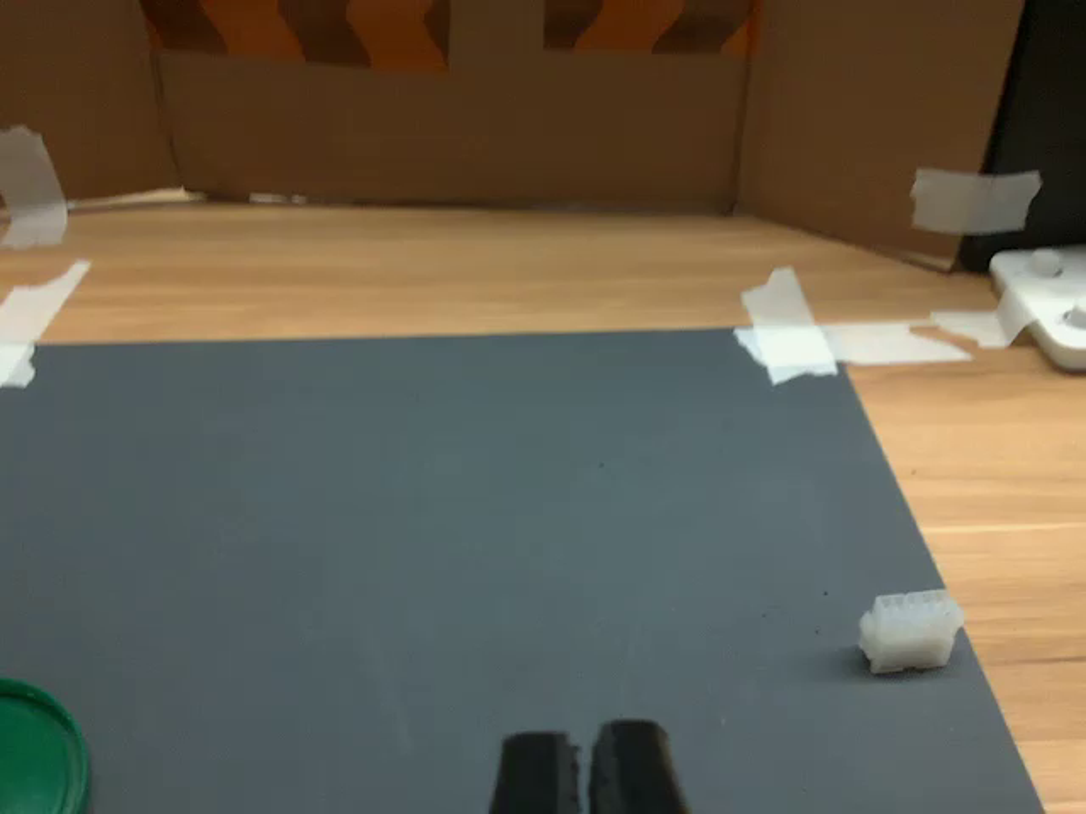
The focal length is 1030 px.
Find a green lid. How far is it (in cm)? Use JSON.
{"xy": [33, 767], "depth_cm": 29.8}
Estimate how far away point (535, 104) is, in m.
0.536
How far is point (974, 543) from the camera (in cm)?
37.2
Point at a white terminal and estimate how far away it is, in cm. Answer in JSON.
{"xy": [906, 631], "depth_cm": 31.7}
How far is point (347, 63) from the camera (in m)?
0.527
